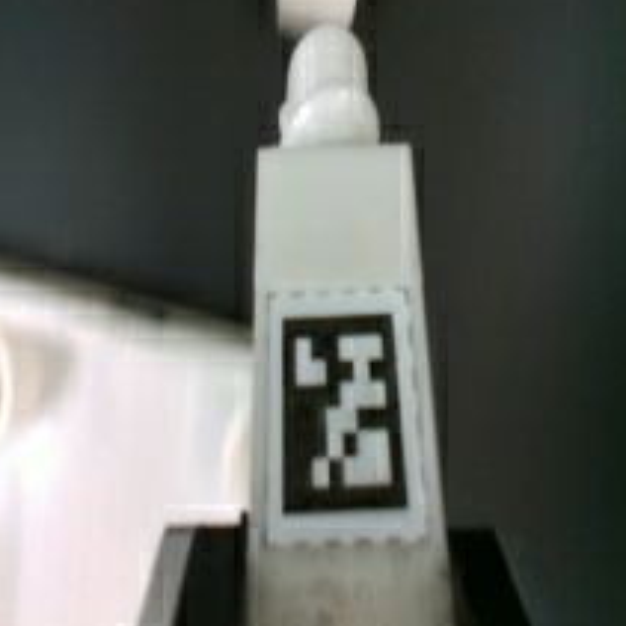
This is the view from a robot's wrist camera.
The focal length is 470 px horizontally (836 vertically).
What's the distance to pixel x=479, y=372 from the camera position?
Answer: 22.4 cm.
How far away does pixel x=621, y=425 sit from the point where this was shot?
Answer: 23.1 cm.
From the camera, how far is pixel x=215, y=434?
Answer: 21.4 cm.
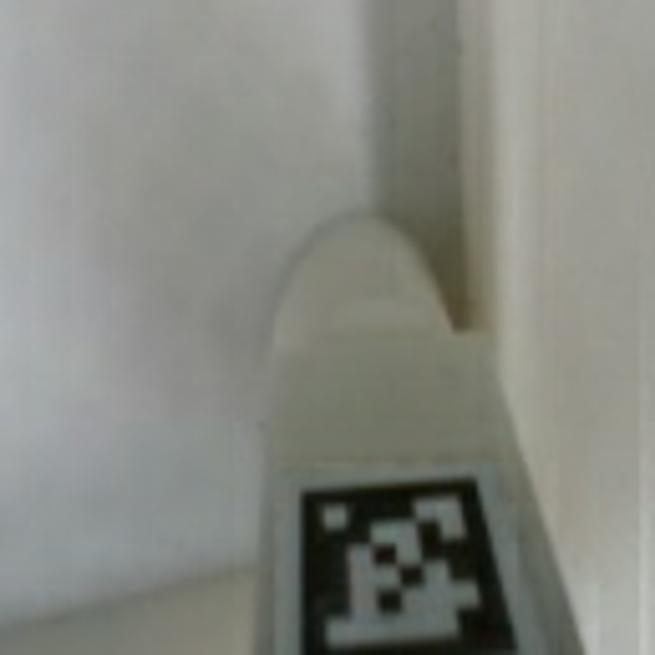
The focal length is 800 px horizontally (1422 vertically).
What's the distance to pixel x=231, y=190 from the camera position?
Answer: 13.9 cm.
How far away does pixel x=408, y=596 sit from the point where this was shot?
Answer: 7.7 cm.
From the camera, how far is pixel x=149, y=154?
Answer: 13.7 cm.
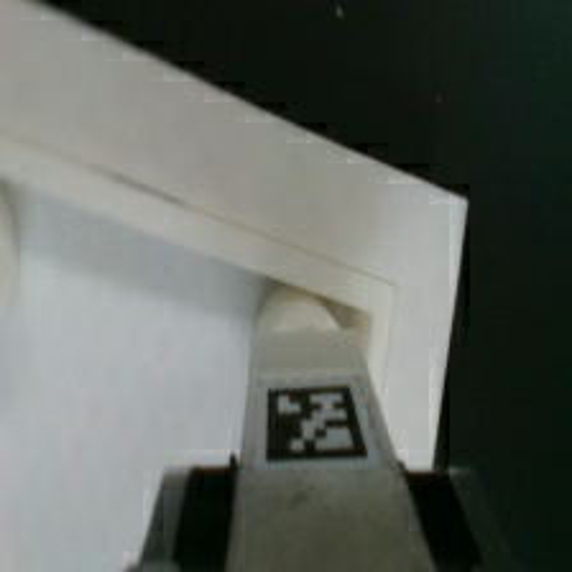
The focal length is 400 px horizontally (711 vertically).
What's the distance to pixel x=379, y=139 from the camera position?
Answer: 15.6 cm.
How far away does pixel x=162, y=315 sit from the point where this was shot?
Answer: 15.0 cm.
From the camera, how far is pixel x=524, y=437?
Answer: 17.6 cm.
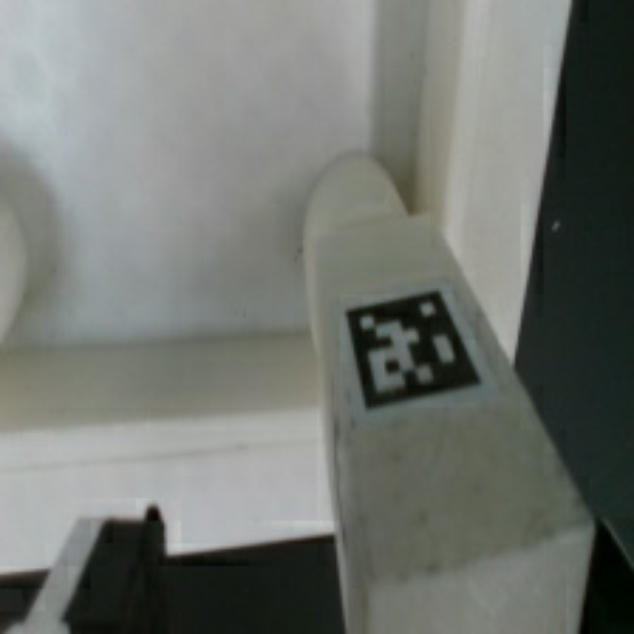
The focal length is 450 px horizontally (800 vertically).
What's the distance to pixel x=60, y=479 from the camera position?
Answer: 12.7 cm.
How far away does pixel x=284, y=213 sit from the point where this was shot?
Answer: 14.3 cm.
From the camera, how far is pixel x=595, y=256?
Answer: 16.6 cm.
